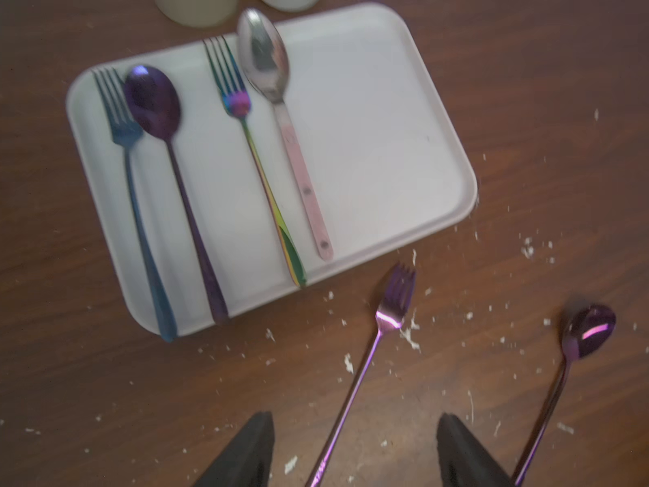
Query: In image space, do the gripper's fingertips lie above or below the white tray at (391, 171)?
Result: below
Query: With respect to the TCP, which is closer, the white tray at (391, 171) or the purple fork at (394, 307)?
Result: purple fork
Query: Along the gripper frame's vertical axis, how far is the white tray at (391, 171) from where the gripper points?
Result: up: 3.7 cm
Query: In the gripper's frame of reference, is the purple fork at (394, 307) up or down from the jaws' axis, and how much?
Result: down: 5.7 cm
